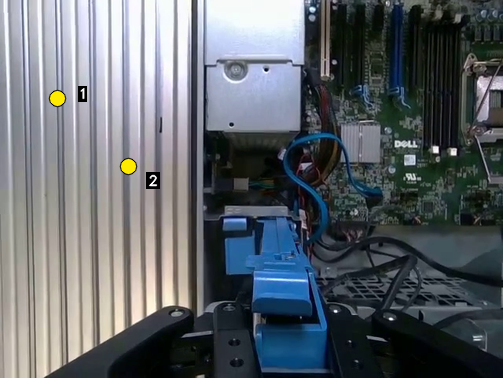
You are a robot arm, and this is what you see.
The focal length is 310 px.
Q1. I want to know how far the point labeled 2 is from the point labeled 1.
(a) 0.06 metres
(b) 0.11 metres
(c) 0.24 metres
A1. (b)

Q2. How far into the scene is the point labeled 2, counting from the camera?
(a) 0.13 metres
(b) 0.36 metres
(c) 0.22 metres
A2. (b)

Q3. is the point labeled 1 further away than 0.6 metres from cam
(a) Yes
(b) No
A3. (b)

